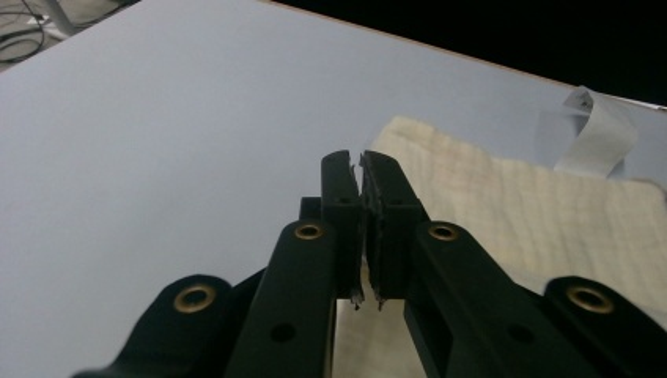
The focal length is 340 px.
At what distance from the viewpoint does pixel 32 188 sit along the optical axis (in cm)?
18.7

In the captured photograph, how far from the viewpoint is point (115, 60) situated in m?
0.26

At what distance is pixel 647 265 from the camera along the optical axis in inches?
6.34

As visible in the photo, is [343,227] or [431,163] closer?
[343,227]

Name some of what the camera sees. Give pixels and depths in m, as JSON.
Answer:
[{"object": "towel", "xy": [510, 207], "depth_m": 0.179}]

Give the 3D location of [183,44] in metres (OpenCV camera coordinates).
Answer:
(-0.121, -0.116, 0.273)

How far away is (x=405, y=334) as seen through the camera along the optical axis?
142 mm

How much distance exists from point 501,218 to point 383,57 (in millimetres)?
158

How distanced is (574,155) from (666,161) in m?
0.06

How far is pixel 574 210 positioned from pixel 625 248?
0.089ft

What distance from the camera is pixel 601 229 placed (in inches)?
6.81

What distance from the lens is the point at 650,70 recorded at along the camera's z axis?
25.6 cm

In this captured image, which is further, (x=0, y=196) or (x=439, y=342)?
(x=0, y=196)

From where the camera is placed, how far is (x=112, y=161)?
0.20 meters

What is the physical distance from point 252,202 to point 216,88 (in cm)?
10.4

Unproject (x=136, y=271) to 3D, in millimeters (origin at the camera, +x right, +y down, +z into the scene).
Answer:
(-93, 39, 159)

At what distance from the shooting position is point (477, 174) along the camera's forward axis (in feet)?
0.62

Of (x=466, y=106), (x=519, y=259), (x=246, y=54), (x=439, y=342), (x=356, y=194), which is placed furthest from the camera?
(x=246, y=54)
